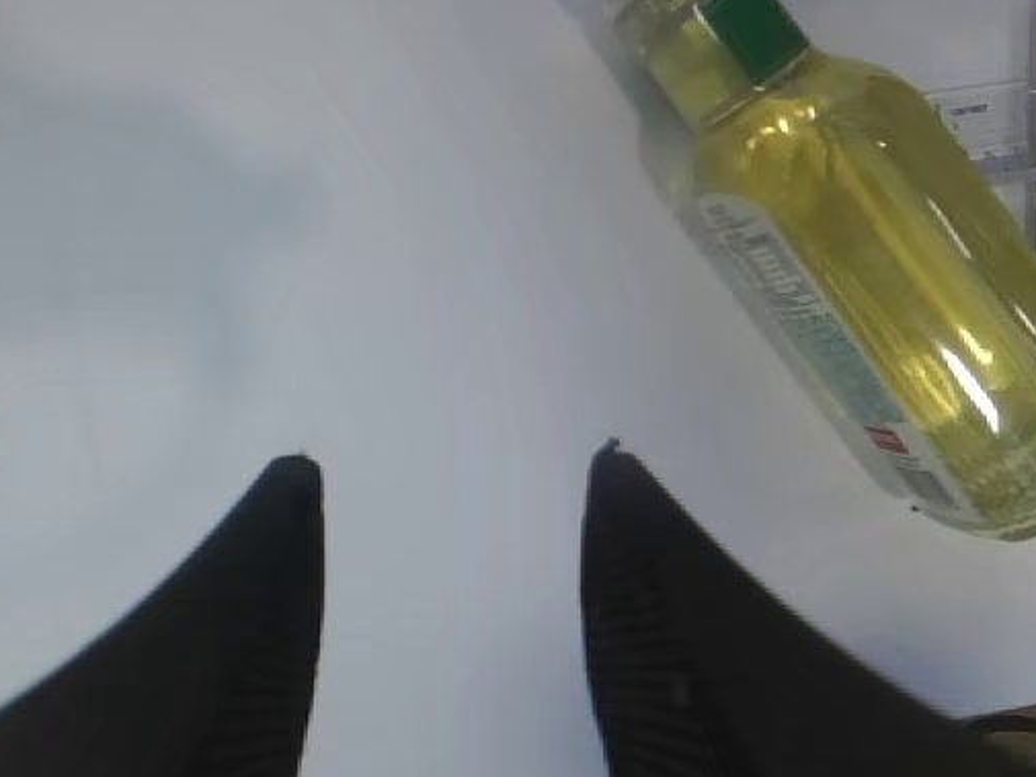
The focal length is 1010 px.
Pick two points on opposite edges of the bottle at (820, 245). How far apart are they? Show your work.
True size ≈ 8.0 cm
Edges: (745, 301), (959, 143)
Size in the image = sqrt((959 - 745)^2 + (301 - 143)^2) = 266 px
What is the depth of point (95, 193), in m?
0.314
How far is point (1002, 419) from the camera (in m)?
0.271
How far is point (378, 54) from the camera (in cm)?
32.5
